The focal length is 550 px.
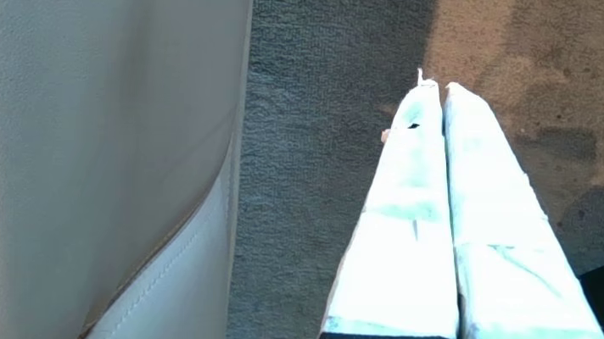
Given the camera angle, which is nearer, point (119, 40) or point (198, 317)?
point (119, 40)

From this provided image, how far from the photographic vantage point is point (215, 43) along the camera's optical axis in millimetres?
259

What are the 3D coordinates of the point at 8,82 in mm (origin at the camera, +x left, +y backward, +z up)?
(61, -126, 19)

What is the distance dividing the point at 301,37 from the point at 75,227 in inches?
14.76

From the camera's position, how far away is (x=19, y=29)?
0.407ft

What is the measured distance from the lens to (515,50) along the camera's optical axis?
477 millimetres

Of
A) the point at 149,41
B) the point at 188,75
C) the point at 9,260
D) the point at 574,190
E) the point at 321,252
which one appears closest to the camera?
the point at 9,260

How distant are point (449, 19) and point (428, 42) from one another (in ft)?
0.09

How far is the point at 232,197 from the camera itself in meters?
0.41

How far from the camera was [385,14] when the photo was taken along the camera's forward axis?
1.604 feet

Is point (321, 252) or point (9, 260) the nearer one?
point (9, 260)

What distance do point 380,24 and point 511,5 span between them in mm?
120

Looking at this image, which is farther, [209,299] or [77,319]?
[209,299]

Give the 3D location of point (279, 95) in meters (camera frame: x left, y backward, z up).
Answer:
(0.019, -0.535, 0.071)

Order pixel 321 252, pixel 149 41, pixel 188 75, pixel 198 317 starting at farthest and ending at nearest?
pixel 321 252, pixel 198 317, pixel 188 75, pixel 149 41

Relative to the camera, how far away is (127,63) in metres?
0.17

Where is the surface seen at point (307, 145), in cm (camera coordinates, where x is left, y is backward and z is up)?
(-0.8, -54.7, 2.4)

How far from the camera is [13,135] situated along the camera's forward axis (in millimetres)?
134

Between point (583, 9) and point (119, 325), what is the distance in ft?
1.43

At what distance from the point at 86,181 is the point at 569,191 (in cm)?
47.4

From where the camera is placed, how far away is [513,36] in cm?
47.3

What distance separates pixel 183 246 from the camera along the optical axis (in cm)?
31.7

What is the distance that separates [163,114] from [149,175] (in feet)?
0.08
